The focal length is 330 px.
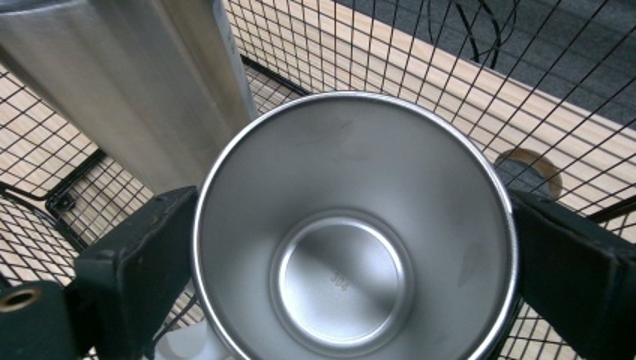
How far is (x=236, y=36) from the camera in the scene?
0.32 metres

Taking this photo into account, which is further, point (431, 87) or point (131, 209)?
point (431, 87)

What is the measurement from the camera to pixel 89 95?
11.6cm

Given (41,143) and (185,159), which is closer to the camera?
(185,159)

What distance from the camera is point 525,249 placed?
0.261 feet

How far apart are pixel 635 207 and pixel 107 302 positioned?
0.727 ft

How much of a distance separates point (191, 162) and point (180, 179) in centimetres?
1.5

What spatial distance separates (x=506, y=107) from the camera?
0.27 m

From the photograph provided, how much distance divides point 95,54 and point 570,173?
0.995ft

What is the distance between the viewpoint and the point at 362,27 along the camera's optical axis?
32.1 cm

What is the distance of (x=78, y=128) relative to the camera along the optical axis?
142mm

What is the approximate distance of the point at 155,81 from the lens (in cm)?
12.1

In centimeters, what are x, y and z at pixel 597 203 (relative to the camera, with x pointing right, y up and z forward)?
(20.5, -1.7, 23.7)

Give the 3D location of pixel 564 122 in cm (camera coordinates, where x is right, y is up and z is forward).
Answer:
(20.2, 4.7, 26.4)

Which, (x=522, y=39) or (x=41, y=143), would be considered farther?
(x=522, y=39)

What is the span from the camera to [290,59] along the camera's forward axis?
1.009ft

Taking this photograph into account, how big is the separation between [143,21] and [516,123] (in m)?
0.27

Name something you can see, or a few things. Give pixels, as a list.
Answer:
- steel cup [353, 225]
